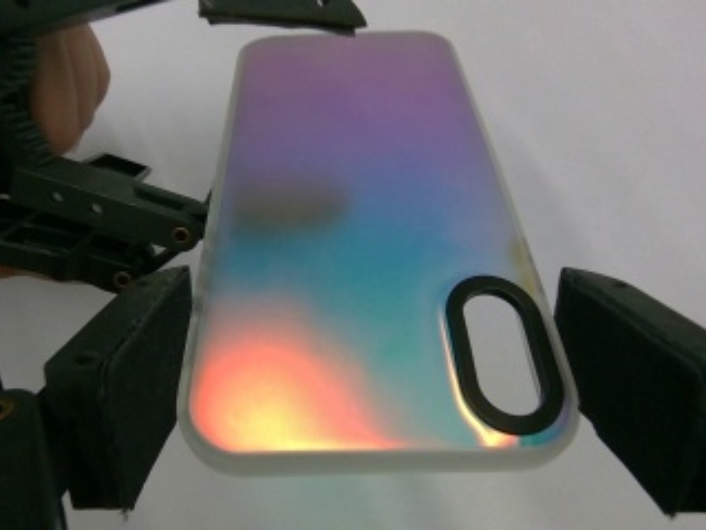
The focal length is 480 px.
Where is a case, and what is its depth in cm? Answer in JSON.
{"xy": [360, 221], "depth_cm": 10.2}
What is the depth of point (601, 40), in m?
0.281
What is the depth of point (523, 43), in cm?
28.0
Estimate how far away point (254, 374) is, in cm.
8.3
